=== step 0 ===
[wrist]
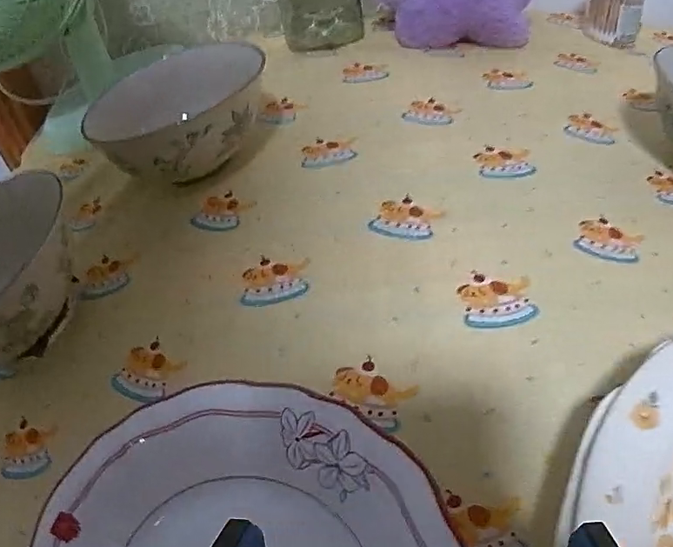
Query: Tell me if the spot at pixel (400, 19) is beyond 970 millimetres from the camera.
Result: no
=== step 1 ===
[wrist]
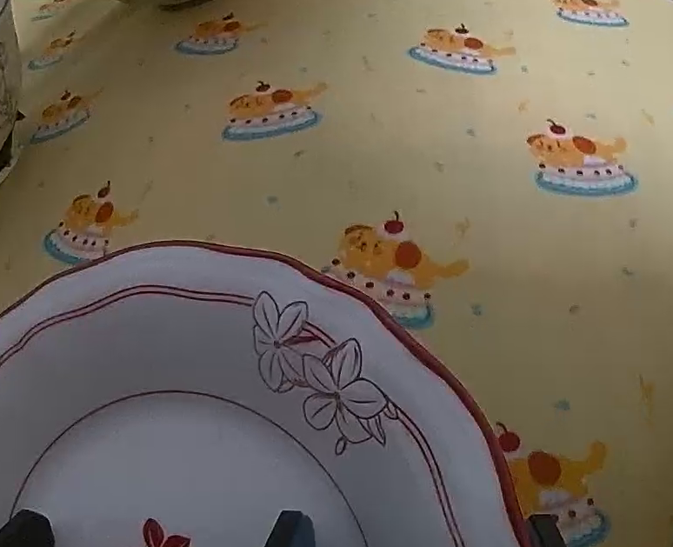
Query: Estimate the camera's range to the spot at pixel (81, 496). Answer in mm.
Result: 126 millimetres
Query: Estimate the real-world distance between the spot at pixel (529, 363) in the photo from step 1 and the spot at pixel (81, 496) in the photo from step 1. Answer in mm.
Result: 129 millimetres
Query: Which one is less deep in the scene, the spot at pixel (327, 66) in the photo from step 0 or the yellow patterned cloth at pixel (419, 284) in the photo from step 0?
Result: the yellow patterned cloth at pixel (419, 284) in the photo from step 0
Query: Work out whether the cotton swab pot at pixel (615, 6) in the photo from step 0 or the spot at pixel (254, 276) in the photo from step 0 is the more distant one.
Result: the cotton swab pot at pixel (615, 6) in the photo from step 0
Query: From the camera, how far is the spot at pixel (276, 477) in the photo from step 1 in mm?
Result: 122 millimetres
